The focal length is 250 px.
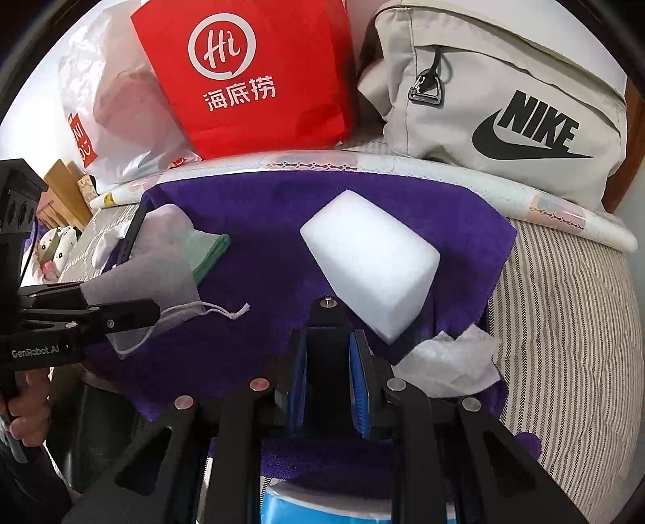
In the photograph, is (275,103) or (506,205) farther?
(275,103)

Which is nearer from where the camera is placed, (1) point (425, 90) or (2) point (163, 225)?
(1) point (425, 90)

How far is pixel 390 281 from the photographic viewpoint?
0.264ft

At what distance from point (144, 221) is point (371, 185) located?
206mm

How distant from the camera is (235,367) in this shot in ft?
0.495

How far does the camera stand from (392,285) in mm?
80

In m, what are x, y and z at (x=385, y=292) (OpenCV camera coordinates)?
(0.019, 0.006, 0.080)

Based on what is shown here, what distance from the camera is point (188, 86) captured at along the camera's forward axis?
0.199 meters

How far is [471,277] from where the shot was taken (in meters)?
0.136

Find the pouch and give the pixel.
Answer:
(161, 266)

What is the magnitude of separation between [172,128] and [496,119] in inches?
15.90

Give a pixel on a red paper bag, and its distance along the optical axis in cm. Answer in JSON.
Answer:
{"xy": [250, 77], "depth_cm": 19.0}

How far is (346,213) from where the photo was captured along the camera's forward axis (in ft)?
0.312

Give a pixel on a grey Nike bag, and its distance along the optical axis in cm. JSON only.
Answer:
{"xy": [504, 101], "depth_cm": 13.1}

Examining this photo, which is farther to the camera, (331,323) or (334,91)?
(334,91)

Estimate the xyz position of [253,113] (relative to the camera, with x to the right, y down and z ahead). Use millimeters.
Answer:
(-84, -184, 232)

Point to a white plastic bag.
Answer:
(117, 105)

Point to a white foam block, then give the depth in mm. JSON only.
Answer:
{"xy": [371, 258], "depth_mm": 85}

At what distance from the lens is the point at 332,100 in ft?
0.695

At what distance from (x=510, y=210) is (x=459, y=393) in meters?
0.174

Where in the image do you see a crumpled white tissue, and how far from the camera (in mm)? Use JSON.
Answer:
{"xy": [452, 363], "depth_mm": 98}

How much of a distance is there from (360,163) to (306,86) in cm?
10.8

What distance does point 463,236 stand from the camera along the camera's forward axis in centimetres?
15.3
